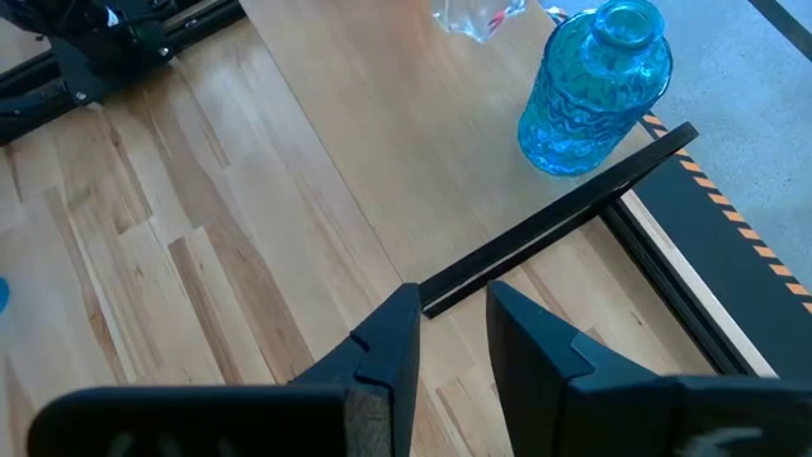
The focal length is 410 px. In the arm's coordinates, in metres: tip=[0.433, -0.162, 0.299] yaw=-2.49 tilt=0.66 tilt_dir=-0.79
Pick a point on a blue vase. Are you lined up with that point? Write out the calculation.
Blue vase: at (604, 70)
Spot straight below the gripper: (456, 339)
Error right in the picture ~ 0.072 m
Error up in the picture ~ 0.112 m
Picture right, in the arm's axes = (cos(yaw), sin(yaw)) = (cos(-2.49), sin(-2.49)) = (-0.795, -0.606)
Picture up, in the arm's axes = (-sin(yaw), cos(yaw)) = (0.606, -0.795)
Move = error right * picture right + error up * picture up = 0.072 * (-0.795, -0.606) + 0.112 * (0.606, -0.795) = (0.011, -0.133) m
Goal = tip + move = (0.433, -0.162) + (0.011, -0.133) = (0.444, -0.295) m
Distance to move = sqrt(0.011**2 + (-0.133)**2) = 0.133 m
Lined up (within 0.02 m)? 0.133 >= 0.02, so no
